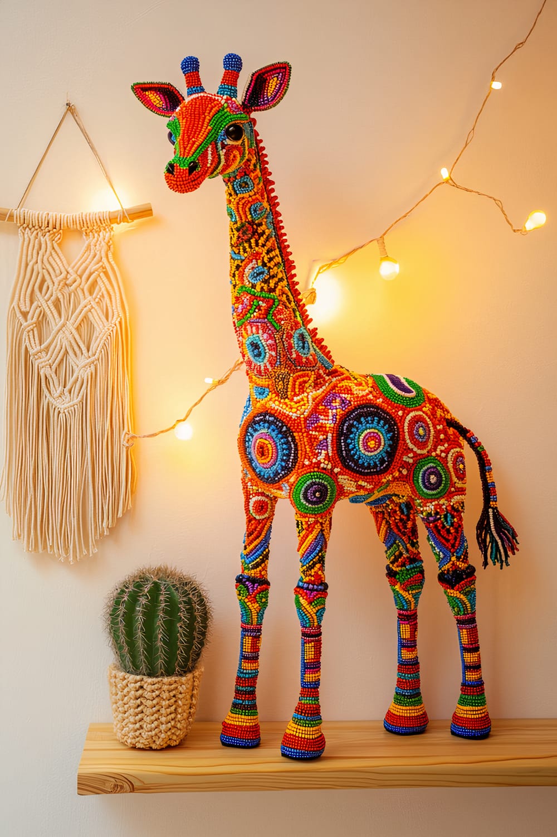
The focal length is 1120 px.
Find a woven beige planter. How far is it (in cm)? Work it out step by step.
Pixel: (152, 707)
Opposite edges: (112, 710), (196, 706)
Span in the image = √((196 − 112)² + (710 − 706)²) = 84 px
Real span ≈ 7.1 cm
Depth = focal length × real span / span in the image = 1120 × 7.1 / 84 = 94.7 cm
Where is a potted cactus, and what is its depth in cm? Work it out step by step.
Pixel: (156, 656)
Opposite edges: (151, 749), (161, 566)
Span in the image = √((161 − 151)² + (749 − 566)²) = 183 px
Real span ≈ 15.5 cm
Depth = focal length × real span / span in the image = 1120 × 15.5 / 183 = 94.9 cm
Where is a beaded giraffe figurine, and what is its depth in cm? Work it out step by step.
Pixel: (323, 435)
Opposite edges: (193, 58), (418, 731)
Span in the image = √((418 − 193)² + (731 − 58)²) = 710 px
Real span ≈ 60.0 cm
Depth = focal length × real span / span in the image = 1120 × 60.0 / 710 = 94.6 cm
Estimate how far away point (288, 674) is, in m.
1.054
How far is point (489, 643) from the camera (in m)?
1.073
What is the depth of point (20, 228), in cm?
107.0
